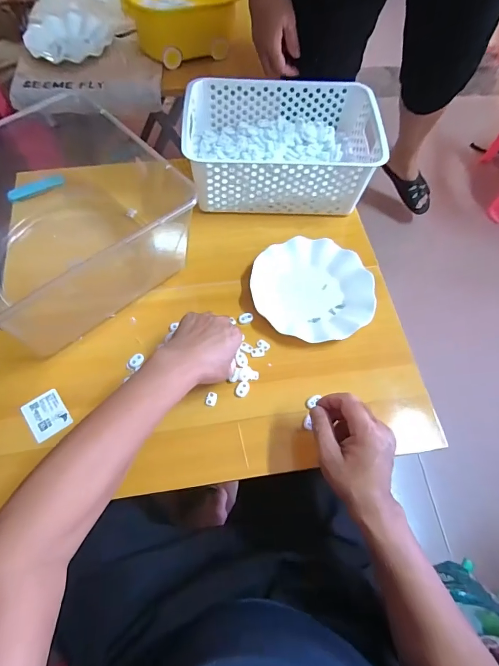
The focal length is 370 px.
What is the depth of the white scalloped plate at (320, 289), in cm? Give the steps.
Edges: (249, 289), (375, 289)
Real span ≈ 19.4 cm
Apparent span = 375 - 249 = 126 px
Distance from the camera = focal length · real span / apparent span = 370 · 19.4 / 126 = 57.0 cm
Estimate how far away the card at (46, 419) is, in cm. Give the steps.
Edges: (27, 427), (65, 405)
Real span ≈ 5.8 cm
Apparent span = √((65 - 27)² + (427 - 405)²) = 44 px
Distance from the camera = focal length · real span / apparent span = 370 · 5.8 / 44 = 48.8 cm
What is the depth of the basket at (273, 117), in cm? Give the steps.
Edges: (181, 144), (388, 148)
Real span ≈ 35.5 cm
Apparent span = √((388 - 181)² + (148 - 144)²) = 207 px
Distance from the camera = focal length · real span / apparent span = 370 · 35.5 / 207 = 63.5 cm
